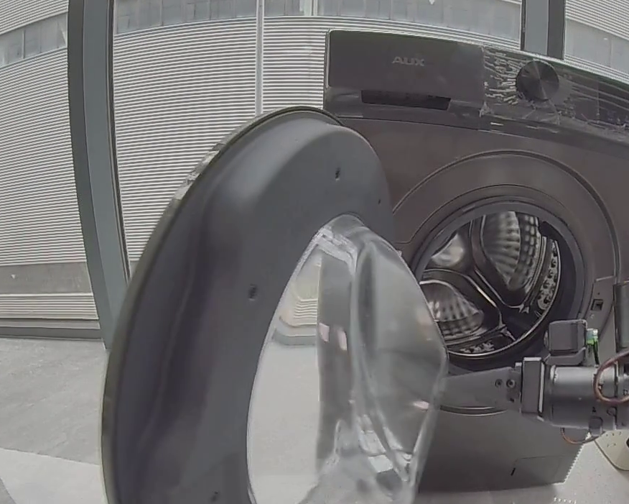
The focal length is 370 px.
Question: Could you check which is nearer to the camera, the point at (x=405, y=50) or the point at (x=197, y=61)?
Answer: point at (x=405, y=50)

Question: What's the depth to the point at (x=110, y=185) in centimeters? Digits only.
Answer: 125.4

Question: i need the depth for the point at (x=145, y=172)
Give it in centimeters. Digits only.
Answer: 127.9

Question: Which is nearer to the camera, would you say: the point at (x=319, y=49) or the point at (x=390, y=107)?
Answer: point at (x=390, y=107)

